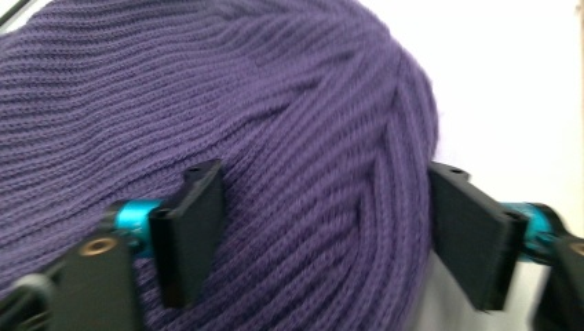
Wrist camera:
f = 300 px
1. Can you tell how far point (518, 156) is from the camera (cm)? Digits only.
11.5
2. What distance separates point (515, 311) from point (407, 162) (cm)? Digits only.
4.9
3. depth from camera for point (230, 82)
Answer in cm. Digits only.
10.7
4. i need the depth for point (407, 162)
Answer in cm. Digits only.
9.1
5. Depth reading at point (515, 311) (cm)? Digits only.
8.0
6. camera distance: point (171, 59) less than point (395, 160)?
No
